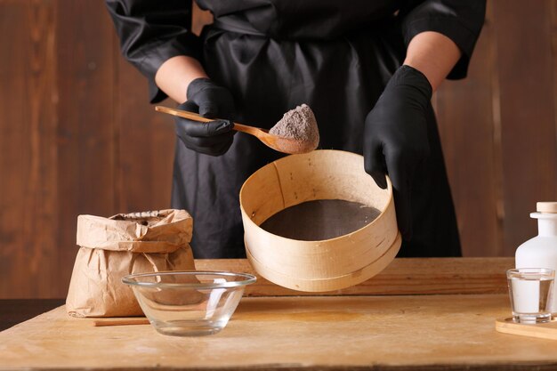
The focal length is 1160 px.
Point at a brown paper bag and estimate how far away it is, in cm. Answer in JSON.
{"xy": [125, 258], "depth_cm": 149.2}
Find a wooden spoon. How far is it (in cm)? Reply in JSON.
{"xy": [253, 131], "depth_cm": 164.4}
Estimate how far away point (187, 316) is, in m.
1.328
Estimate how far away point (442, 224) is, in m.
1.937
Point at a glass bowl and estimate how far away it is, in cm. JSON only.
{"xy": [188, 299], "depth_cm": 131.9}
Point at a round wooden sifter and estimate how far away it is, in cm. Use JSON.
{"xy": [318, 254], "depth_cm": 143.6}
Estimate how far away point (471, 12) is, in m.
1.912
